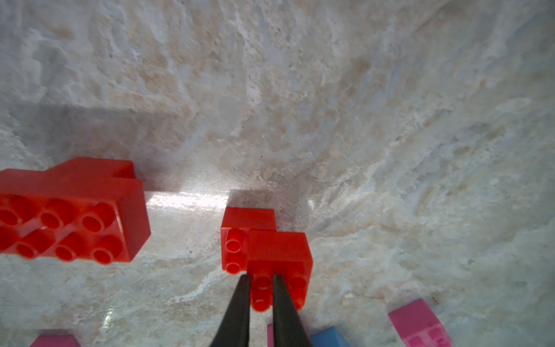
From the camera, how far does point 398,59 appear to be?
0.321 ft

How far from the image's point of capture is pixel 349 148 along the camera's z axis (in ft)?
0.38

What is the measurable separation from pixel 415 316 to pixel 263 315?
0.12 meters

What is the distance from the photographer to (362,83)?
0.10 m

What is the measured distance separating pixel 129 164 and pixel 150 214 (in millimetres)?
34

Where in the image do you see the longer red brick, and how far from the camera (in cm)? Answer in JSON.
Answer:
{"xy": [71, 222], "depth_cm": 8.1}

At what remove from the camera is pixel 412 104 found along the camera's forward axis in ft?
0.35

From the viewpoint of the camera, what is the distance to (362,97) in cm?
10.4

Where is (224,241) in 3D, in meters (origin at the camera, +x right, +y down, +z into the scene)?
(-0.023, 0.036, 0.111)

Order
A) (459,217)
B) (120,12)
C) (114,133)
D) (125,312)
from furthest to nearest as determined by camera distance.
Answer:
(125,312) > (459,217) > (114,133) > (120,12)

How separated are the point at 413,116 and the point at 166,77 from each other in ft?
0.44

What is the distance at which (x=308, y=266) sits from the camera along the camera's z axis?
0.09 m

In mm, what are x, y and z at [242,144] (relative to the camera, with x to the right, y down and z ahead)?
(-13, -16, 112)

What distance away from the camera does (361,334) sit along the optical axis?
0.18 metres

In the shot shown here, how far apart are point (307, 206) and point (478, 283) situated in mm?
163

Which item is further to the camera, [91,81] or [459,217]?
[459,217]

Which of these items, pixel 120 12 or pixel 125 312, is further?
pixel 125 312

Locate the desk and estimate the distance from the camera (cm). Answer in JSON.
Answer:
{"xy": [390, 150], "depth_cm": 11.6}

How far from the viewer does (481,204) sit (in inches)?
5.17
